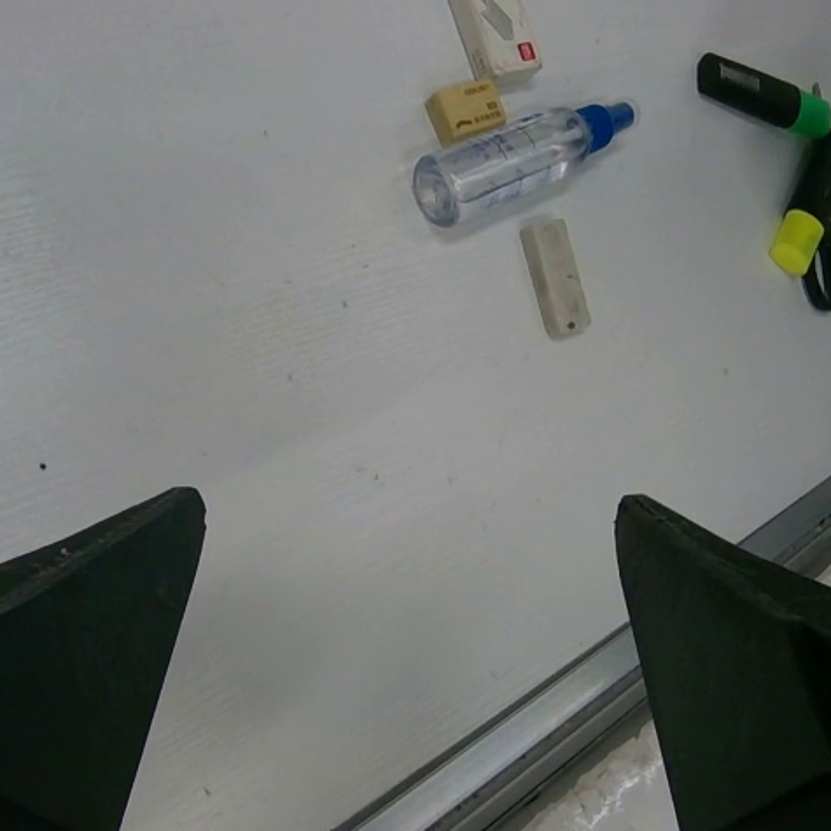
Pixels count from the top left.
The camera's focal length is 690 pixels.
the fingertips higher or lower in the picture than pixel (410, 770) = higher
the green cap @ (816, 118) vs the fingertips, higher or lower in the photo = higher
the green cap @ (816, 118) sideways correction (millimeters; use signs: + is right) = 247
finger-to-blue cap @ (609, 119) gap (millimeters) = 261
